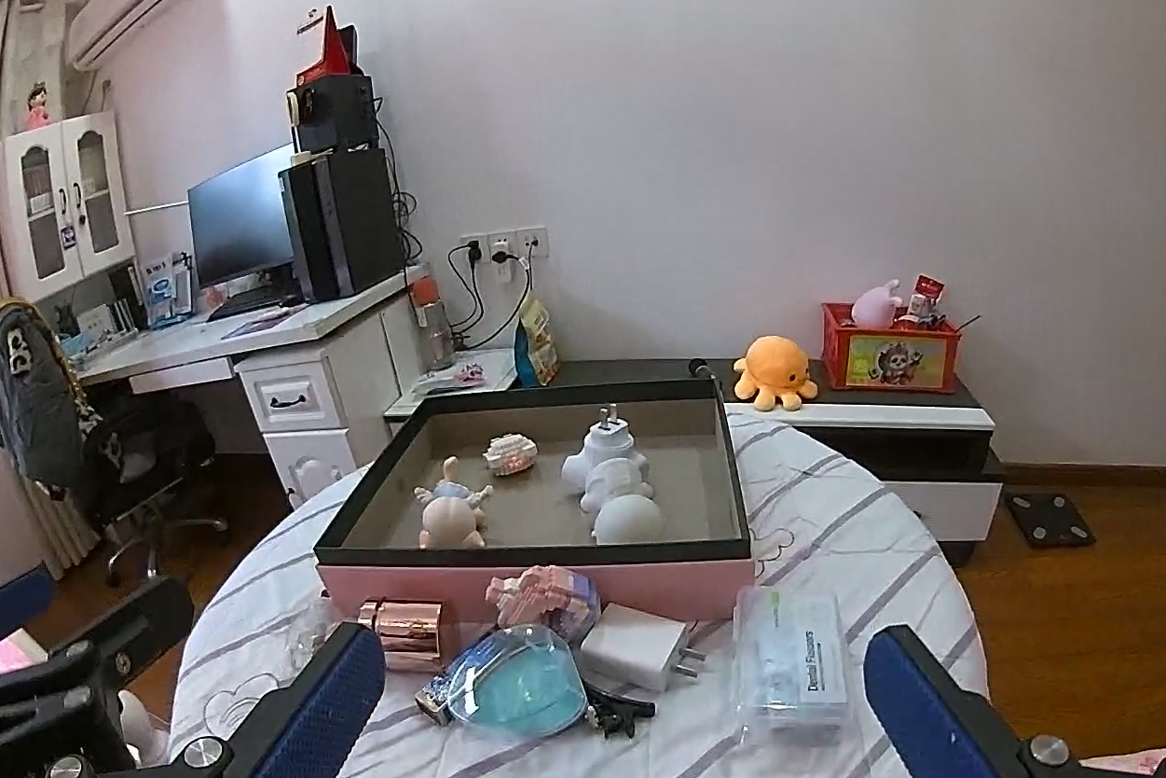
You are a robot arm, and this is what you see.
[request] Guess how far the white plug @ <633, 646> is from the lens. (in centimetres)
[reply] 30 centimetres
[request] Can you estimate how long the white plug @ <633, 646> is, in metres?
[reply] 0.07 metres
